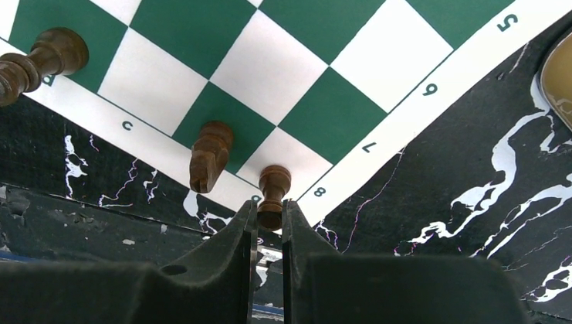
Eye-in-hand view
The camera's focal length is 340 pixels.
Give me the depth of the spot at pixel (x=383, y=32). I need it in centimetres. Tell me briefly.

The spot at pixel (x=383, y=32) lies at roughly 13.5 cm from the camera.

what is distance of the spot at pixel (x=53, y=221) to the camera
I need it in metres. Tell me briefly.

The spot at pixel (x=53, y=221) sits 0.202 m from the camera.

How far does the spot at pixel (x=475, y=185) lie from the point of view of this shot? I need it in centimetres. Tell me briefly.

The depth of the spot at pixel (x=475, y=185) is 18.1 cm.

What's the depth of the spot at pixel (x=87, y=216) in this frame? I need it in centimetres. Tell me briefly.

The camera sees the spot at pixel (x=87, y=216) at a depth of 19.9 cm.

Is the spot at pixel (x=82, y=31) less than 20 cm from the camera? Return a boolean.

true

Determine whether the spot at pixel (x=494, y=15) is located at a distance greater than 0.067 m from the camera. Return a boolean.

true

